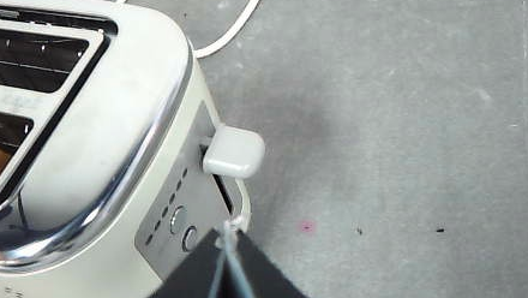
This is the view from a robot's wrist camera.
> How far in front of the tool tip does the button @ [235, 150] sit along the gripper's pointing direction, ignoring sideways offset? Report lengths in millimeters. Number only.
143
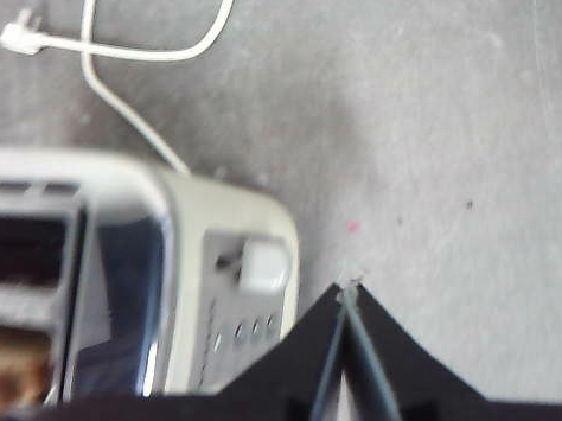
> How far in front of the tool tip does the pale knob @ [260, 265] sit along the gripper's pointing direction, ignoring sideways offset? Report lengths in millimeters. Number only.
150
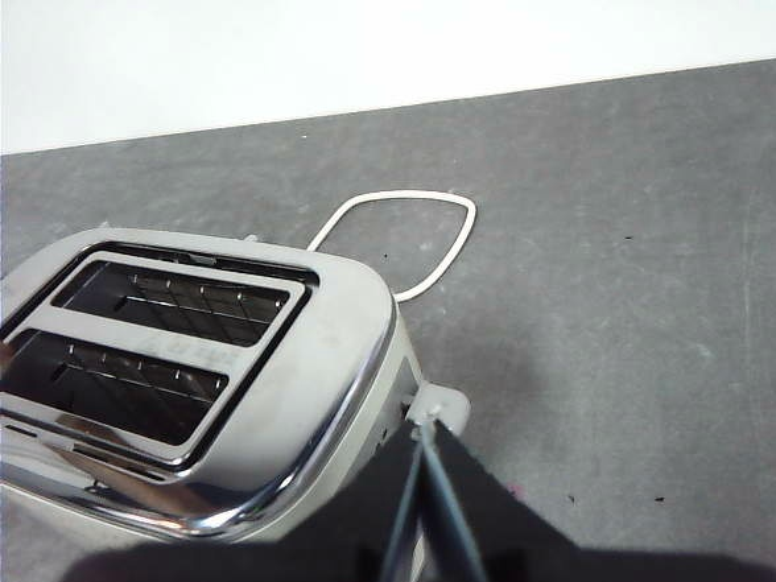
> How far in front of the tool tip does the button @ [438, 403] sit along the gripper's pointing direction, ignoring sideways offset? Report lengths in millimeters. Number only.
139
